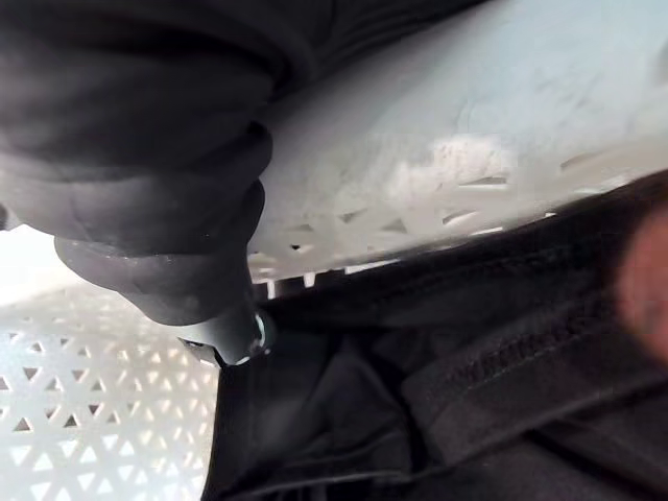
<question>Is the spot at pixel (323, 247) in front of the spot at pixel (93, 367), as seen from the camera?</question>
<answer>Yes.</answer>
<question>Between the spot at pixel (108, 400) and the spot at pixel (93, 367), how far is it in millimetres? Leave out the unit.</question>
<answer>17</answer>
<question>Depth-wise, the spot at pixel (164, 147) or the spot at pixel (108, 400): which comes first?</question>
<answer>spot at pixel (164, 147)</answer>
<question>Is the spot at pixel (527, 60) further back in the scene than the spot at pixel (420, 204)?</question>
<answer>No.</answer>
